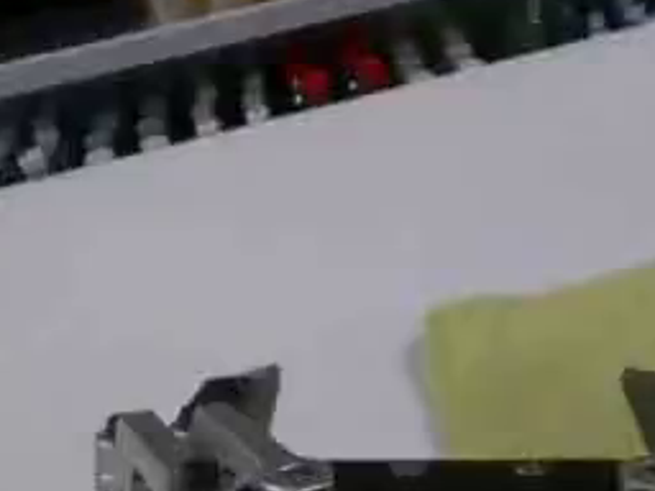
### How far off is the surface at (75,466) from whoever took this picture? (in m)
0.343 metres

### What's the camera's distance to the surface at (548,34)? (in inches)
39.1 inches

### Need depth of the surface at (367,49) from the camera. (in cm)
115.8 centimetres

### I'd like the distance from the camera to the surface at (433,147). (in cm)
49.7 centimetres

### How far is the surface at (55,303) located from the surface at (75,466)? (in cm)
12.3 centimetres

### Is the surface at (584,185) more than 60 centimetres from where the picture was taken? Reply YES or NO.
NO

